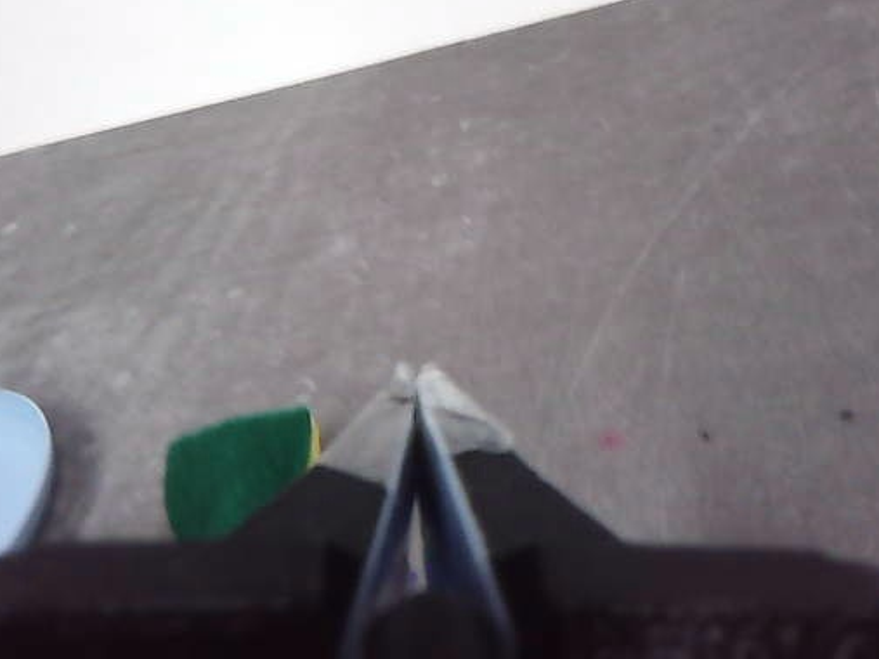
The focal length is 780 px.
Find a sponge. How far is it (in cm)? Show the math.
Position in the image: (224, 469)
Endpoints: (164, 498), (318, 444)
Size in the image = √((318 − 164)² + (498 − 444)²) = 163 px
Actual size ≈ 6.6 cm
Distance from the camera = focal length × actual size ÷ size in the image = 780 × 6.6 ÷ 163 = 31.6 cm
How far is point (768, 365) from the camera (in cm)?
33.2
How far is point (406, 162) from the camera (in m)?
0.587
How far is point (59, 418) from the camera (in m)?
0.448
